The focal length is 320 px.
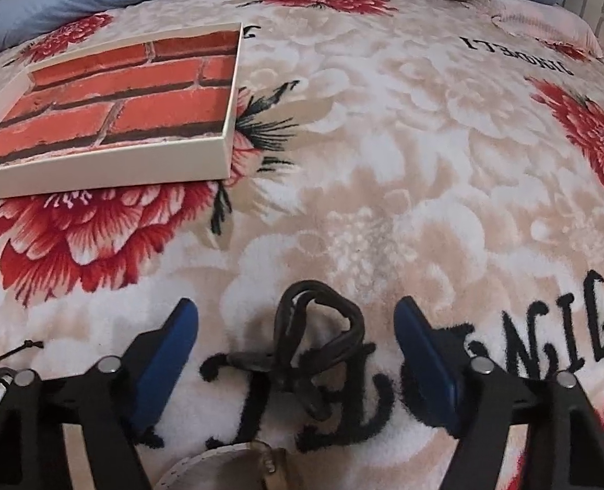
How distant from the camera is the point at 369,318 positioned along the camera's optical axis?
0.15 meters

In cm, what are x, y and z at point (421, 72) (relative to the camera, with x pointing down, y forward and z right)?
(-18.4, 29.4, 13.1)

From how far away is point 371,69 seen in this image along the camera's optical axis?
0.953 feet

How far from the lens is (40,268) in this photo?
0.16 meters

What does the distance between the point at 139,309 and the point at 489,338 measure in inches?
7.19

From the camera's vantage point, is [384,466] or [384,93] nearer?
[384,466]

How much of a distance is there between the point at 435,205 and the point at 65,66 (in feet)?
1.54

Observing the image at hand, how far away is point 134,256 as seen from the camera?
0.17 m

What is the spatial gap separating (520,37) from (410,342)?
29.75 inches

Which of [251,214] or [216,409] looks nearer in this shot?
[216,409]

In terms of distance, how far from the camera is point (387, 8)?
1.511ft

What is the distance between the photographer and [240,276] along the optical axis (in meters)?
0.17

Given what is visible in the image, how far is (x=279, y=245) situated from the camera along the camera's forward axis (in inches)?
7.06

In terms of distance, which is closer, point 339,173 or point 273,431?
point 273,431

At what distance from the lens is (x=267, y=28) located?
0.37 meters

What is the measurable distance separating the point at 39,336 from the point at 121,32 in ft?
1.72

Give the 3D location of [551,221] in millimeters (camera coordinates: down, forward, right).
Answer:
(-12, 185, 184)

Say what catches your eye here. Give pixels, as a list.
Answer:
- looped dark cord bracelet [320, 335]
